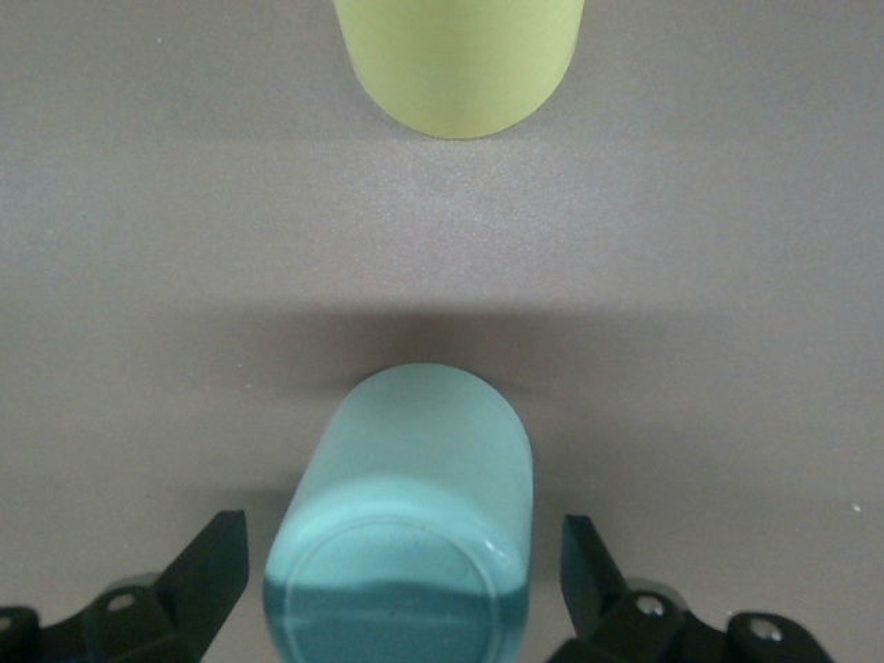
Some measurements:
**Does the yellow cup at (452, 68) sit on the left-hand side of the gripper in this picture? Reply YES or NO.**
NO

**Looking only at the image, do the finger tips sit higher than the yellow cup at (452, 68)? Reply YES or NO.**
NO

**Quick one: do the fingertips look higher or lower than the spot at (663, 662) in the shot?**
higher

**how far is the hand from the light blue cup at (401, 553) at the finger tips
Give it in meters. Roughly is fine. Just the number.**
0.06

